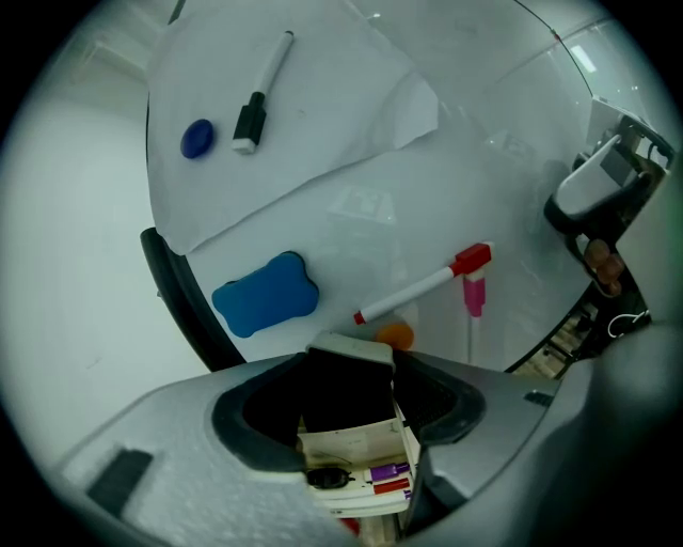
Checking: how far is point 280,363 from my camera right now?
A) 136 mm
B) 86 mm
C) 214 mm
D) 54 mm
B
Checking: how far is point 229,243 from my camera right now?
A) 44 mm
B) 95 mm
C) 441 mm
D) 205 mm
B
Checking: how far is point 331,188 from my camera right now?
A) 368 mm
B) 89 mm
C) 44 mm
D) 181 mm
B
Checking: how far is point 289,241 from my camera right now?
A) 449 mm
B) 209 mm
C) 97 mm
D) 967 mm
C
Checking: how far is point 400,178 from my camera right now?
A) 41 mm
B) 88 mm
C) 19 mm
B
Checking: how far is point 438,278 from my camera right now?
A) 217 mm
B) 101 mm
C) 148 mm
B
